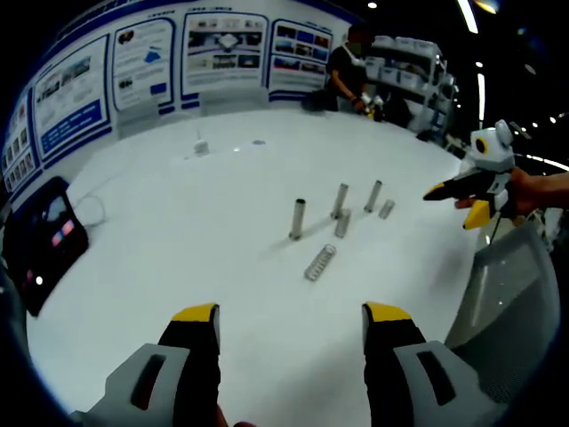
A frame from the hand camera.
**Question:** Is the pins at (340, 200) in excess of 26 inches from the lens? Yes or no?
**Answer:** no

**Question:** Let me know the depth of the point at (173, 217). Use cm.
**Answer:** Roughly 25.3 centimeters from the viewpoint.

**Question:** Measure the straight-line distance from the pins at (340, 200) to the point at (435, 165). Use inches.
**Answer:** Straight line: 28.5 inches.

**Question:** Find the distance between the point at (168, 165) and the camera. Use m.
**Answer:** Roughly 0.385 meters from the viewpoint.

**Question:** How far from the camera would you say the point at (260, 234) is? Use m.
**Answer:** 0.247 meters from the camera.

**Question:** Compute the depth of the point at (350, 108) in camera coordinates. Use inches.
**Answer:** That's 53.5 inches.

